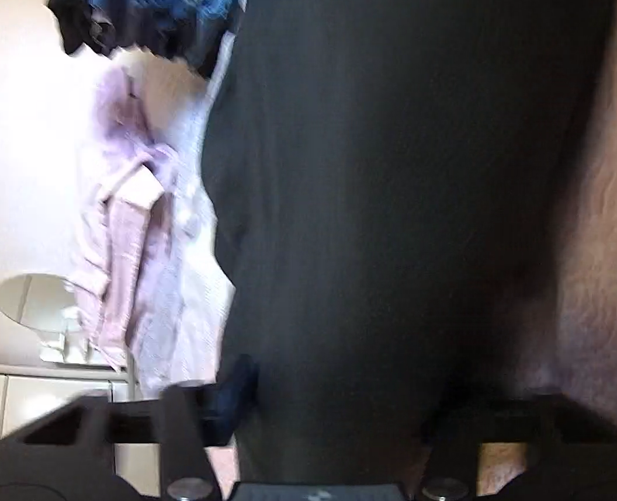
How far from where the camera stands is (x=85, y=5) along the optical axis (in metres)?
0.505

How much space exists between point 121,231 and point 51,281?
972 millimetres

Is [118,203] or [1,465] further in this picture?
[118,203]

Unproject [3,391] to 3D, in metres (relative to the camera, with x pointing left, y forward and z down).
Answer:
(1.523, 1.733, 0.679)

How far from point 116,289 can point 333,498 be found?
3.304 feet

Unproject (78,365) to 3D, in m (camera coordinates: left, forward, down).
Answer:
(1.093, 1.835, 0.532)

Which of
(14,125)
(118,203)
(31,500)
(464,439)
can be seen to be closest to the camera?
(31,500)

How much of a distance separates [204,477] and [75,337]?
78.44 inches

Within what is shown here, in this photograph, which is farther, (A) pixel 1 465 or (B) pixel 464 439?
(B) pixel 464 439

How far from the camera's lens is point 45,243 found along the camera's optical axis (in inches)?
57.89

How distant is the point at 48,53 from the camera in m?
1.075

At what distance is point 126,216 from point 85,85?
64.9 cm

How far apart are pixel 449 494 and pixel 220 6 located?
65.6cm

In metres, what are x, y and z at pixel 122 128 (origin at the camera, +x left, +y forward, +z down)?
(0.441, 0.958, -0.291)

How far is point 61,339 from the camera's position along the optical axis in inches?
68.44

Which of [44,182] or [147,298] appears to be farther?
[44,182]

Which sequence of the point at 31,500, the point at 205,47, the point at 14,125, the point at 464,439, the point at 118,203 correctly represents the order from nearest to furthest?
the point at 31,500 < the point at 464,439 < the point at 205,47 < the point at 118,203 < the point at 14,125

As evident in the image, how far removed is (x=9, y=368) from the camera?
1.733 m

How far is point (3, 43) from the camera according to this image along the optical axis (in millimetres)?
994

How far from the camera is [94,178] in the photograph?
0.899 m

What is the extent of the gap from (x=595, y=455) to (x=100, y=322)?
1151mm

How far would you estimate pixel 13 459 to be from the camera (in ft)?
0.191

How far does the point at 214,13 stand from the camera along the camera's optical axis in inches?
22.12
